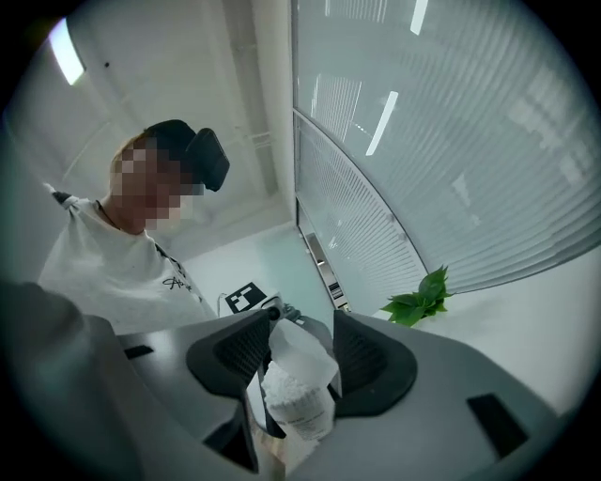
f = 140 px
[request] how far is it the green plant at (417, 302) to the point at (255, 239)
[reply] roughly 266.7 centimetres
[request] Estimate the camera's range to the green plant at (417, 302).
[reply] 24.1 centimetres.
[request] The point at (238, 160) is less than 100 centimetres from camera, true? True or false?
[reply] false
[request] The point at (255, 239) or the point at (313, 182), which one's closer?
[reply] the point at (313, 182)
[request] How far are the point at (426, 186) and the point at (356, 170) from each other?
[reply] Around 35.0 centimetres, point to point.
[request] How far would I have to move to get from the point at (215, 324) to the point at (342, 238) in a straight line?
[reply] Somewhere around 106.1 centimetres.
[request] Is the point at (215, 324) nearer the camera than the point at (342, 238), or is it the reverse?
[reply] I'd say the point at (215, 324).
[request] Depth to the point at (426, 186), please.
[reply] Maybe 34.4 centimetres.
